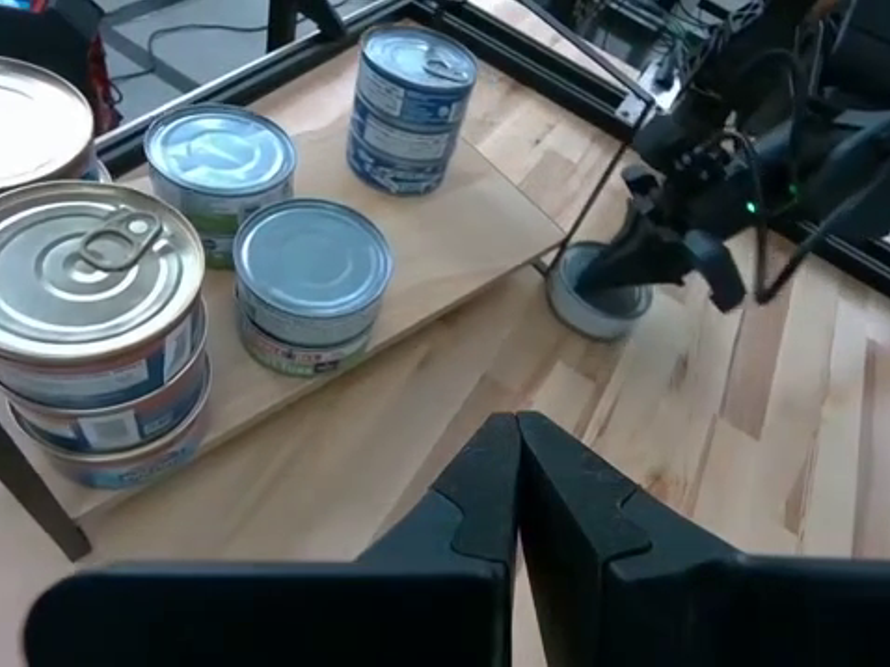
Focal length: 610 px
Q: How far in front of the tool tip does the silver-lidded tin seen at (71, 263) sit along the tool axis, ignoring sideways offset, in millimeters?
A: 125 millimeters.
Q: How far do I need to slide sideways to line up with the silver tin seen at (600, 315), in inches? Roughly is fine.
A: Right by 4 inches.
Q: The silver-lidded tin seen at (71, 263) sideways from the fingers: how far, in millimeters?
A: Left by 160 millimeters.
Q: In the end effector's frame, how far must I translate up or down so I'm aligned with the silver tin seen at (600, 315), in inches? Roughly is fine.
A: Down by 4 inches.
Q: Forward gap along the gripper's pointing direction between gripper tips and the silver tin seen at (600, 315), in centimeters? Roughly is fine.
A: 37 centimeters.
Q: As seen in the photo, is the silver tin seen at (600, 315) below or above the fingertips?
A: Above.
